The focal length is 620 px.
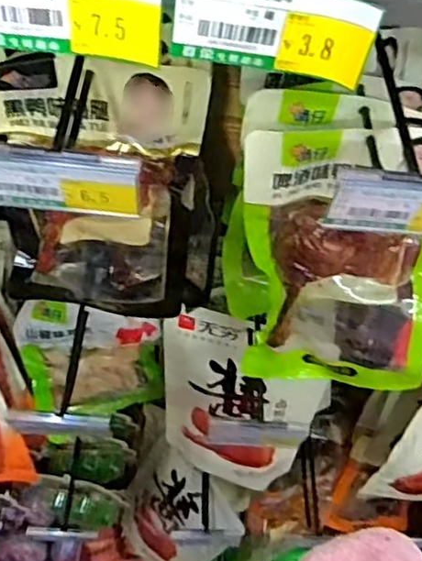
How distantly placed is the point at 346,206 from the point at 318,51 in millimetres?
82

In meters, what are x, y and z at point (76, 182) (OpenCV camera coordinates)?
(-0.064, -0.047, 0.302)

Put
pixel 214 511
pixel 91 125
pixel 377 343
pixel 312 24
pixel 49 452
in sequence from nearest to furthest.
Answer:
1. pixel 312 24
2. pixel 91 125
3. pixel 377 343
4. pixel 214 511
5. pixel 49 452

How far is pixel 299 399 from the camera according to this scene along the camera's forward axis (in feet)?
2.14

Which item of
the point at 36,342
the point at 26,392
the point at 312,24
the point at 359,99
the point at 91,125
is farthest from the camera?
the point at 26,392

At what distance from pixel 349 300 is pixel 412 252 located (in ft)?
0.19

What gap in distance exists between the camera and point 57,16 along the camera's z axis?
243mm

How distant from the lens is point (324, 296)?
45.5 centimetres

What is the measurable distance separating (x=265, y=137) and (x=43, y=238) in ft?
0.68

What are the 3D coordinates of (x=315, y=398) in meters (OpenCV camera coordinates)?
(0.109, 0.123, 0.652)

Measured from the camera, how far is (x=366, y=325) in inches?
18.29

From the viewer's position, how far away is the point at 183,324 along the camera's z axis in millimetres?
629

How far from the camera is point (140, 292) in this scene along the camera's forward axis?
0.55 meters

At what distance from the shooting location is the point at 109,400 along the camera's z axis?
0.74 m

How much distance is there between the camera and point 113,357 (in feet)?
2.22

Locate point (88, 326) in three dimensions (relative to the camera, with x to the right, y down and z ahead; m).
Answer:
(-0.122, 0.046, 0.635)

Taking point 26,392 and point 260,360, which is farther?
point 26,392

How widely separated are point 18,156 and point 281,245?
0.649 ft

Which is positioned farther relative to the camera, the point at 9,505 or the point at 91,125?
the point at 9,505

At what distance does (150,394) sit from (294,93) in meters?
0.47

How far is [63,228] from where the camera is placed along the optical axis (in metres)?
0.48

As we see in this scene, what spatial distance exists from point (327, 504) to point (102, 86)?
2.412 feet

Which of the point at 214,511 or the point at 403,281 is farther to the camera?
the point at 214,511
